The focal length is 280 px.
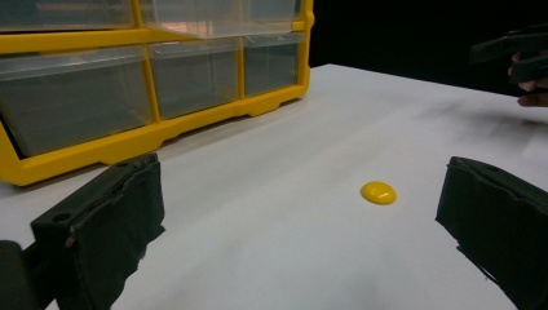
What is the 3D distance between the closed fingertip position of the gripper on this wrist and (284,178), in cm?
15.2

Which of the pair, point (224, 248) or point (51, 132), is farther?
point (51, 132)

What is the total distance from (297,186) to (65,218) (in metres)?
0.206

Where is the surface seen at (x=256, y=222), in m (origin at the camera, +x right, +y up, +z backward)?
(-0.013, -0.051, -0.211)

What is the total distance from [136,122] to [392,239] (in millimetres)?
264

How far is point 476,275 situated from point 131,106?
0.318 metres

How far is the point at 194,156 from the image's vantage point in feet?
0.970

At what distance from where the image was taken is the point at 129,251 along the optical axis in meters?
0.075

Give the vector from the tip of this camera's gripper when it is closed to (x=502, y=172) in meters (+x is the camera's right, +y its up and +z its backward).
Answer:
(0.053, 0.003, 0.038)

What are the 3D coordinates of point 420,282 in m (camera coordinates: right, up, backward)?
(0.089, -0.077, -0.169)

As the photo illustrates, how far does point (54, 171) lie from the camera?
242 mm

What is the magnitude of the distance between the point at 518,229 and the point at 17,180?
1.018 ft

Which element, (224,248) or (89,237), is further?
(224,248)

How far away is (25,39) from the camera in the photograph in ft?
0.681

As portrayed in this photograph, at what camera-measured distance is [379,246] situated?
19.4 cm

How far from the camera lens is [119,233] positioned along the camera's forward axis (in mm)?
70

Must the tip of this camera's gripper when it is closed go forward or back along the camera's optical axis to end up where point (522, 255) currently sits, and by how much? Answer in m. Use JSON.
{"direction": "back", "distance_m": 0.048}

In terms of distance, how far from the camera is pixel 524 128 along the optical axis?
0.379 m

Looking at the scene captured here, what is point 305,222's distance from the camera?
0.212 metres

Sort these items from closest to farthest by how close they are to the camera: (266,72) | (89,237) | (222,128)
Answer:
(89,237), (222,128), (266,72)

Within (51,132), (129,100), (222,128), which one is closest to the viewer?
(51,132)

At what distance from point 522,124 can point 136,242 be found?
1.649 ft

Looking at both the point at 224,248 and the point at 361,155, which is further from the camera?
the point at 361,155

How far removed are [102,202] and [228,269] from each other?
4.89 inches

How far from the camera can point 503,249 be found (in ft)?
0.229

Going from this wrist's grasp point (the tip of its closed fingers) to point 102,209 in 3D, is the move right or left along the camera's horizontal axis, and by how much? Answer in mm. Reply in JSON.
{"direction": "left", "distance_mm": 49}

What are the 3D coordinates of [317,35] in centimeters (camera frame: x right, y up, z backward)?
(12.7, 35.2, -82.2)
